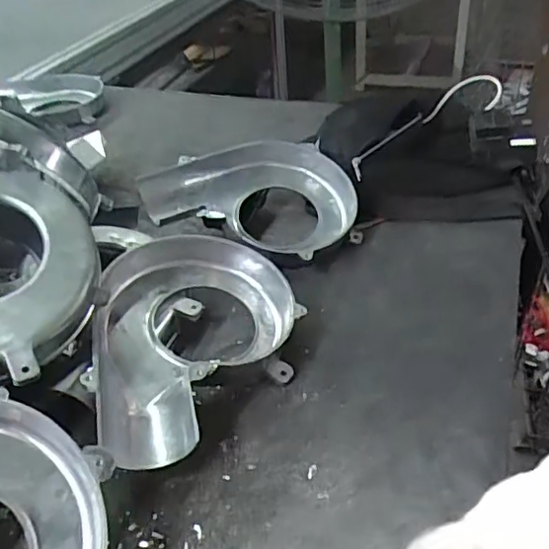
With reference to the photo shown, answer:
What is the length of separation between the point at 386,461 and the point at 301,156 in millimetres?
346

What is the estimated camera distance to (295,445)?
1.308 ft

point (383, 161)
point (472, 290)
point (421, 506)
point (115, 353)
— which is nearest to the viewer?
point (421, 506)

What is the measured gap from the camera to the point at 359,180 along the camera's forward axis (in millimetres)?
613

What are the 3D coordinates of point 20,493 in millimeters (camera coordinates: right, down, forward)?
(-144, 124, 330)

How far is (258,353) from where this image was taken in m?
0.469

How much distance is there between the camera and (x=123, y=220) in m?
0.543

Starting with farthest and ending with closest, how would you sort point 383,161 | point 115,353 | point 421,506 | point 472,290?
point 383,161
point 472,290
point 115,353
point 421,506

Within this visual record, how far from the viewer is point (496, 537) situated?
256mm

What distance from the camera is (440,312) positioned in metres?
0.489

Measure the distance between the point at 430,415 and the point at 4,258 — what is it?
395 millimetres

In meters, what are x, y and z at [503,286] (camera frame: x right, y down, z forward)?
(0.199, 0.011, 0.507)

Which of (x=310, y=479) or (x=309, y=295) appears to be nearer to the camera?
(x=310, y=479)

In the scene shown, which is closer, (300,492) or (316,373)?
(300,492)

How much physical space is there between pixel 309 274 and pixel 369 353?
0.115 meters

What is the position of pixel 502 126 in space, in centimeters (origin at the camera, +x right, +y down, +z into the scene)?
(25.0, -16.2, 64.1)

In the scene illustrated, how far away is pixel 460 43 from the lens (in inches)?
79.87

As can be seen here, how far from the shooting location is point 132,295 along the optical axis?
0.478m

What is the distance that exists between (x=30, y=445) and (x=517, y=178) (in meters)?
0.531

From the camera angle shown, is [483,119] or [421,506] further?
[483,119]

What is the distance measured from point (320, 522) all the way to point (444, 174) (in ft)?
1.356

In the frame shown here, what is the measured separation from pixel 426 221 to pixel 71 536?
421 mm

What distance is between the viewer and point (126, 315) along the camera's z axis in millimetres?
458
